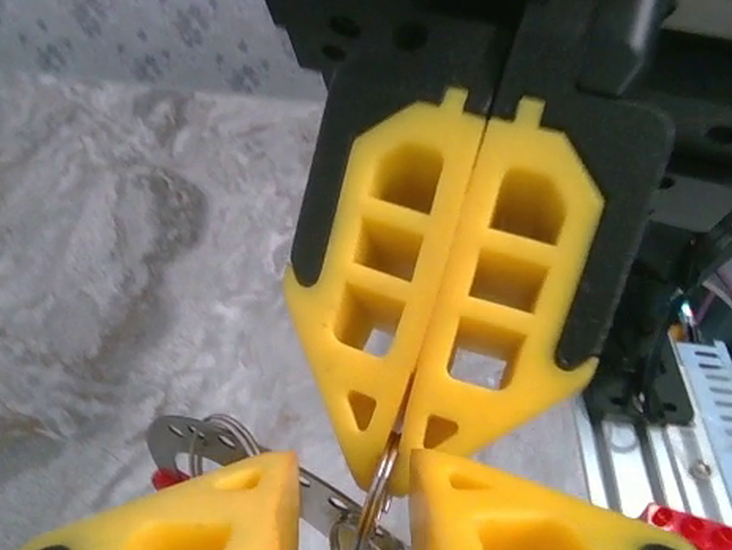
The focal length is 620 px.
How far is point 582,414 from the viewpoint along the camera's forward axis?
0.426 m

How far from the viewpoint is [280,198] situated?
0.540m

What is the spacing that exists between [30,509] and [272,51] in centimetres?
52.7

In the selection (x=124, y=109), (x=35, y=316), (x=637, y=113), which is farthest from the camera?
(x=124, y=109)

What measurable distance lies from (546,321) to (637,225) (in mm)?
19

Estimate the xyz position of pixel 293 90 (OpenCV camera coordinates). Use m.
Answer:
(-0.087, -0.219, 0.729)

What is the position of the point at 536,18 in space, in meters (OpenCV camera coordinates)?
(0.026, -0.039, 0.092)

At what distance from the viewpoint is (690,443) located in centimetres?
41.8

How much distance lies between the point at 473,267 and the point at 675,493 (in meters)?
0.372

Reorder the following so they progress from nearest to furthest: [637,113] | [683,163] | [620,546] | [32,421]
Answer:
1. [620,546]
2. [637,113]
3. [683,163]
4. [32,421]

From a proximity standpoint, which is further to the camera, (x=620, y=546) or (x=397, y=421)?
(x=397, y=421)

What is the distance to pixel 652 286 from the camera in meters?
0.412

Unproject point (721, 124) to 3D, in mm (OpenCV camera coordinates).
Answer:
(65, -28, 114)

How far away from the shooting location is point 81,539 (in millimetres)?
66

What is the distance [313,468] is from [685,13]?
1.089 ft

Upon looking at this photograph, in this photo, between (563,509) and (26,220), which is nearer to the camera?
(563,509)

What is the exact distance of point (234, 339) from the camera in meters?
0.436

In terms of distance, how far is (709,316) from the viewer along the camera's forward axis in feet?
1.635

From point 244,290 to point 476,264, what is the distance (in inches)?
15.19

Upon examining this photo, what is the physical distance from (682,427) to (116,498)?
1.195 ft

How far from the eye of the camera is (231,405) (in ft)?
1.318

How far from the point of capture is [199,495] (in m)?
0.076

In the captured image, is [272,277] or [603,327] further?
[272,277]
